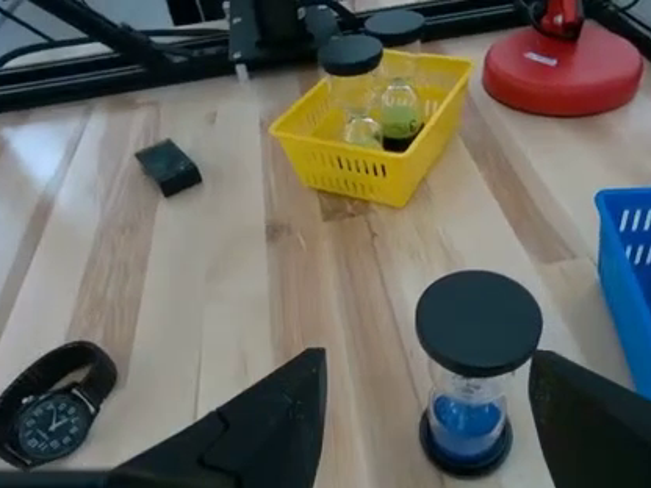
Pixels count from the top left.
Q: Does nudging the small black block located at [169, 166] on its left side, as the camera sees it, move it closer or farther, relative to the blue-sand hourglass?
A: closer
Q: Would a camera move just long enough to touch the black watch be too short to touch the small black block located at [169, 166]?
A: yes
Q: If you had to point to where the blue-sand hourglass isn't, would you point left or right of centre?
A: left
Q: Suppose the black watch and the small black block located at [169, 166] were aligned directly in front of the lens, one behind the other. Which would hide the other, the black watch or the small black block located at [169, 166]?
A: the black watch
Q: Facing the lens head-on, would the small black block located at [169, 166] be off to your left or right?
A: right
